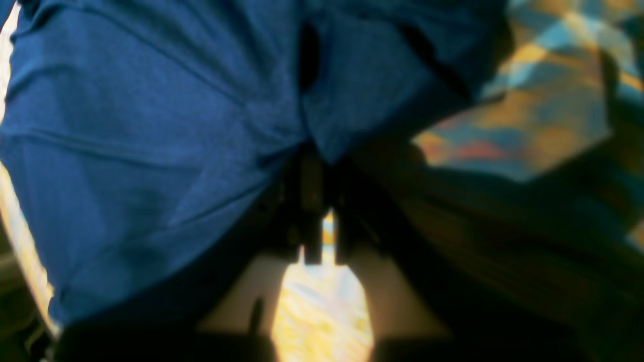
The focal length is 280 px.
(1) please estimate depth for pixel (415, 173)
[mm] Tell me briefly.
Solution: The camera is separated from pixel (415, 173) by 103 mm.
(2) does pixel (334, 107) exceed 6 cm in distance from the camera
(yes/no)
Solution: Yes
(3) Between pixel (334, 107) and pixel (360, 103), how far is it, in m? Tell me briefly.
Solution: The actual distance between pixel (360, 103) and pixel (334, 107) is close to 0.01 m.
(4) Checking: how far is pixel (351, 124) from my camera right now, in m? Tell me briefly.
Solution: Pixel (351, 124) has a depth from the camera of 0.10 m.
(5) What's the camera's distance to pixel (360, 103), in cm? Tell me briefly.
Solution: Pixel (360, 103) sits 10 cm from the camera.
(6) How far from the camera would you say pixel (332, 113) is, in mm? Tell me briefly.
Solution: From where the picture was taken, pixel (332, 113) is about 105 mm away.
